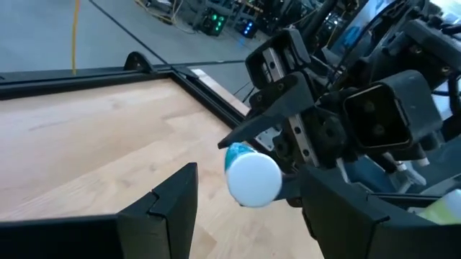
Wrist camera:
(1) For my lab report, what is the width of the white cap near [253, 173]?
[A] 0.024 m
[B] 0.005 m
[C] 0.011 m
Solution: A
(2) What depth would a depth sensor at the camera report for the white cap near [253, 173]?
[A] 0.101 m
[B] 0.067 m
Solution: A
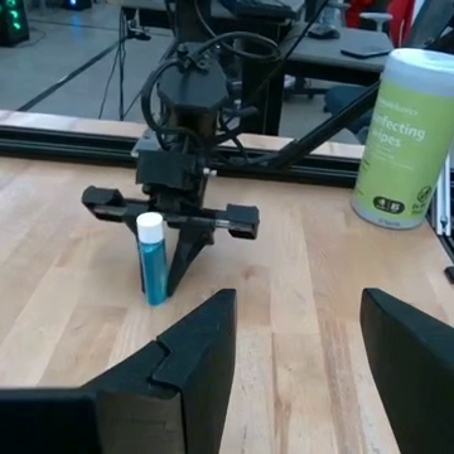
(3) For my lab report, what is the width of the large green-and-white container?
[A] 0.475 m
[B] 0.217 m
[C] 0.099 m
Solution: C
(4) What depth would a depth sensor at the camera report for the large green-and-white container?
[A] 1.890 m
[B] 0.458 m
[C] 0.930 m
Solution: B
